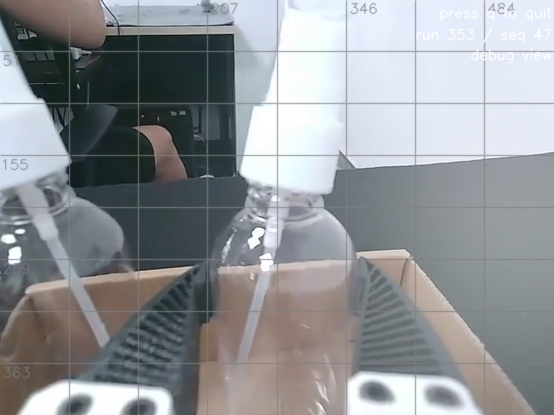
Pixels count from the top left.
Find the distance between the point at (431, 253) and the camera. 26.4 cm from the camera.
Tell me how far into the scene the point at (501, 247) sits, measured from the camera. I'd estimate 26.7 cm.
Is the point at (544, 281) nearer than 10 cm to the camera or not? no
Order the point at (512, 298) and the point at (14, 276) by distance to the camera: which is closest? The point at (14, 276), it seems.
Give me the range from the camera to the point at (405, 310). That's 10.1 cm.
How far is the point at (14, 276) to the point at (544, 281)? It's about 27.3 cm.
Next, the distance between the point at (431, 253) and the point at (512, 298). It's about 5.3 cm.
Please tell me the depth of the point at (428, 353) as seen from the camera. Close to 8.8 cm.
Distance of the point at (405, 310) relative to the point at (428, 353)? Roughly 1.4 cm in a straight line.
